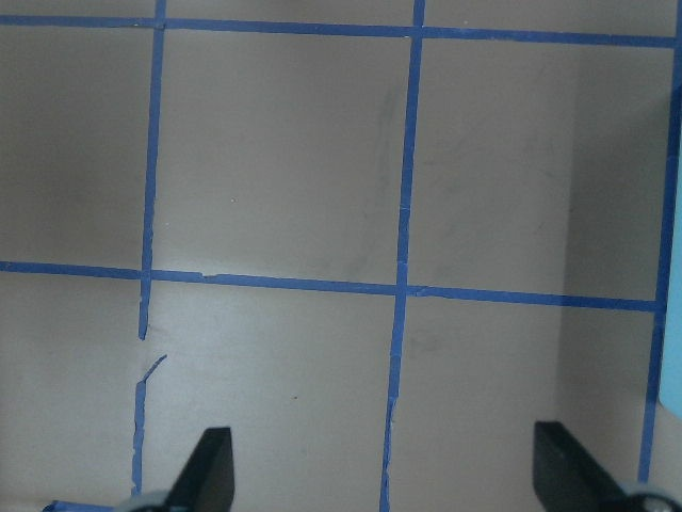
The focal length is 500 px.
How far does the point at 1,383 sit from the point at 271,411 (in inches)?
10.89

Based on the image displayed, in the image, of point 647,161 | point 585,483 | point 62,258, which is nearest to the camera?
point 585,483

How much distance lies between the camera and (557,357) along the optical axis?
1.524 ft

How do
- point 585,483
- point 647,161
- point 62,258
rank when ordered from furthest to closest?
point 62,258 → point 647,161 → point 585,483

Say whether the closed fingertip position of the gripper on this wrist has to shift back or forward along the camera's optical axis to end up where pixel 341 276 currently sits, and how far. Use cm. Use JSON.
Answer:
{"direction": "forward", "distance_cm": 31.3}

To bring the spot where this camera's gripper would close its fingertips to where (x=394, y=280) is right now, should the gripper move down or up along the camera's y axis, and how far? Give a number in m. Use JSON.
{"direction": "up", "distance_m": 0.035}

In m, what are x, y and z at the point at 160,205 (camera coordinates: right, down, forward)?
(-0.177, -0.049, 0.479)

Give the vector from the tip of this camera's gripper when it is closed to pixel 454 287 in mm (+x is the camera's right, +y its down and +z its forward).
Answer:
(93, -28, 307)

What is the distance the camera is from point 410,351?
47.2 centimetres

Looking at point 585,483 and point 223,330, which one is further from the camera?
point 223,330

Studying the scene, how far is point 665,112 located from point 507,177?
152 millimetres

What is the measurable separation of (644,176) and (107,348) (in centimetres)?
53.6

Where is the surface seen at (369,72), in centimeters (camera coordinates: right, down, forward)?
(2.4, -17.1, 46.1)

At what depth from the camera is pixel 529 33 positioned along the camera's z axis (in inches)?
17.76

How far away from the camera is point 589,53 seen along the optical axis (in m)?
0.449

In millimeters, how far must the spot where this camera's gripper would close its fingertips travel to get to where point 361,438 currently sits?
341

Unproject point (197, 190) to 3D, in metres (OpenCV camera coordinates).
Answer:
(-0.140, -0.063, 0.476)

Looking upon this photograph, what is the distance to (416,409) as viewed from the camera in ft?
1.558

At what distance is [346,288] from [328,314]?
1.19 inches

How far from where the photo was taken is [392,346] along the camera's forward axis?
1.553 ft

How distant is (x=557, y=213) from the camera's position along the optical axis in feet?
1.502

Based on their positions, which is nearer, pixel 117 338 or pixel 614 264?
pixel 614 264

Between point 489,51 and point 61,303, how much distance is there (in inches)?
18.77

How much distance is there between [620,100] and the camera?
450 mm

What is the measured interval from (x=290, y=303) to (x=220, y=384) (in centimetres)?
10.6

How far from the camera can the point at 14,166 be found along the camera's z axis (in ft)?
1.594

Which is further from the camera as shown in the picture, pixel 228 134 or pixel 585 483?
pixel 228 134
